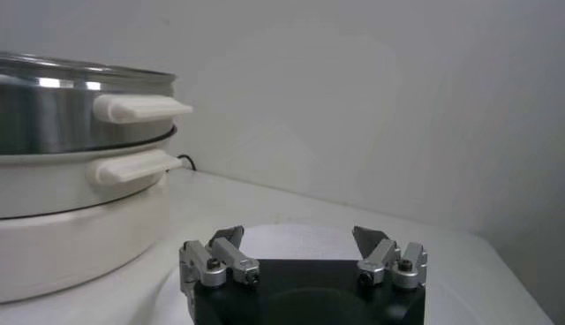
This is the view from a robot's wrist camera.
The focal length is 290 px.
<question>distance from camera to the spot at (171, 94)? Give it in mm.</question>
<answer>366 millimeters.</answer>
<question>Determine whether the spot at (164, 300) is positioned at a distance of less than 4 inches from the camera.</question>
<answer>No.</answer>
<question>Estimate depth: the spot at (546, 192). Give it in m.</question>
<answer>0.509 meters.</answer>
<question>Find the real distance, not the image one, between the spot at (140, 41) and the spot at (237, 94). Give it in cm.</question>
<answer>27.4 centimeters.</answer>
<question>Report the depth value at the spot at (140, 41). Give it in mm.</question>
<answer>676 millimeters.</answer>
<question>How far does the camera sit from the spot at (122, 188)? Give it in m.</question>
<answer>0.305 meters.</answer>
